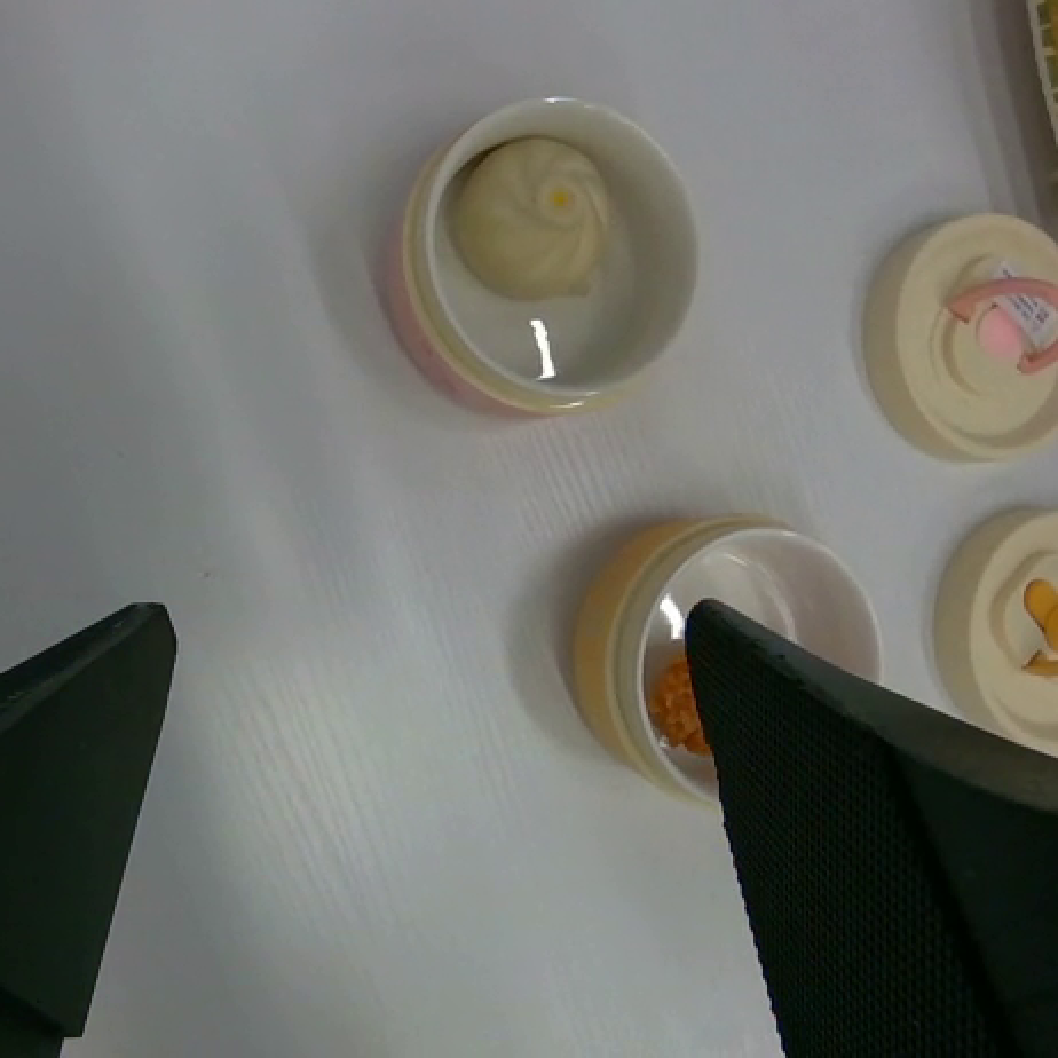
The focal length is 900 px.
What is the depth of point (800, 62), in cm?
40.7
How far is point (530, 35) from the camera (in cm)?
37.4
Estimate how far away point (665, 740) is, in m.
0.360
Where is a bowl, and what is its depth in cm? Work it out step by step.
Position in the image: (491, 372)
Endpoints: (542, 99), (542, 415)
Size in pixels = 415 − 99 = 316 px
True size ≈ 11.4 cm
Depth = focal length × true size / size in pixels = 900 × 11.4 / 316 = 32.5 cm
